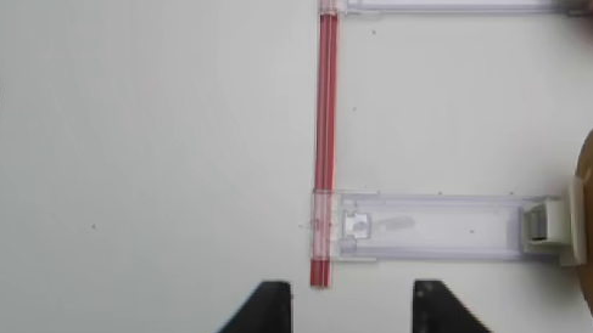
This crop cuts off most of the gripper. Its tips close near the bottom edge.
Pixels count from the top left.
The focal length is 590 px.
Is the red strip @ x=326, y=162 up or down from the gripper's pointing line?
down
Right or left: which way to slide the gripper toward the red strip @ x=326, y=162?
left
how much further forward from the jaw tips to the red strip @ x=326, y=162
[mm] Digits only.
214
